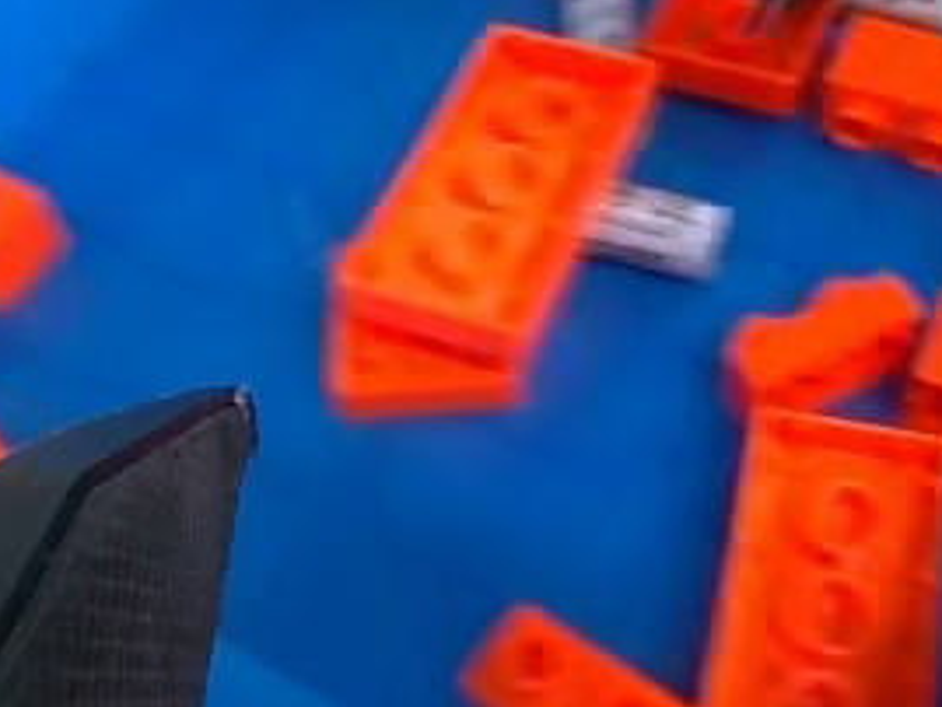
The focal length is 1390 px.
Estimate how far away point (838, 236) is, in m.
0.243
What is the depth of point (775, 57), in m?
0.255
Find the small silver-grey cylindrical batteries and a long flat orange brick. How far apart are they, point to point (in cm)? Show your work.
Small silver-grey cylindrical batteries: pixel (656, 225), depth ~ 23.6 cm
Long flat orange brick: pixel (492, 187), depth ~ 22.8 cm
Difference across the image ~ 2.8 cm
Depth difference = 23.6 - 22.8 = 0.8 cm
Straight-line distance = sqrt(difference across the image**2 + depth difference**2) = sqrt(2.8**2 + 0.8**2) = 2.9 cm
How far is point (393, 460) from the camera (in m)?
0.224
